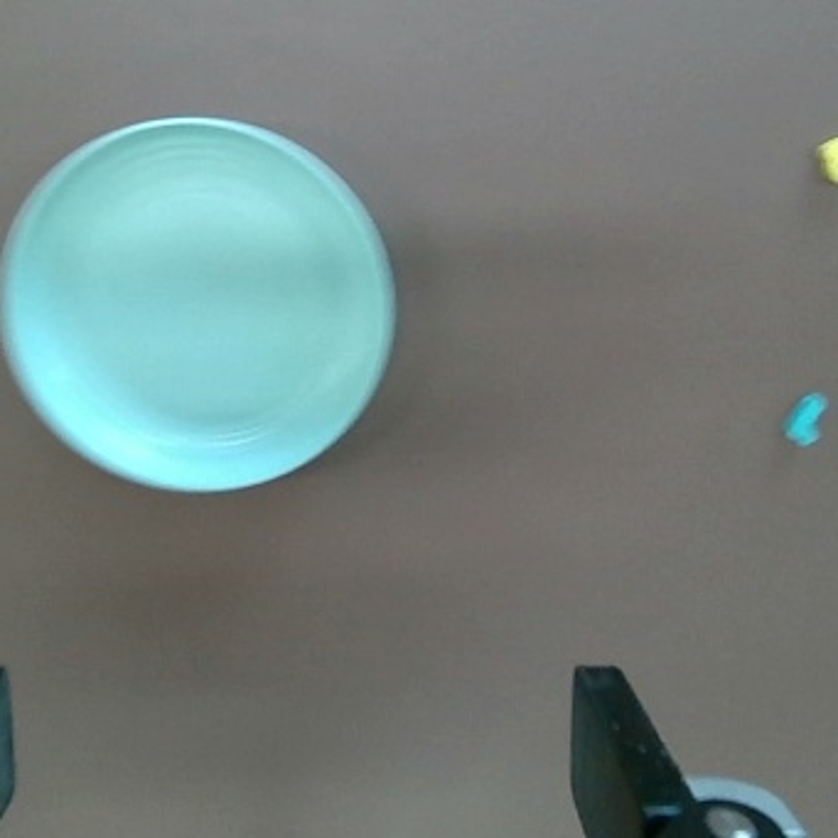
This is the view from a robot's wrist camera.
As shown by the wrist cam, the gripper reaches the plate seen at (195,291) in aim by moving up.
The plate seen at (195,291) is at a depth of 50.9 centimeters.
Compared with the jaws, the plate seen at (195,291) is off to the left.
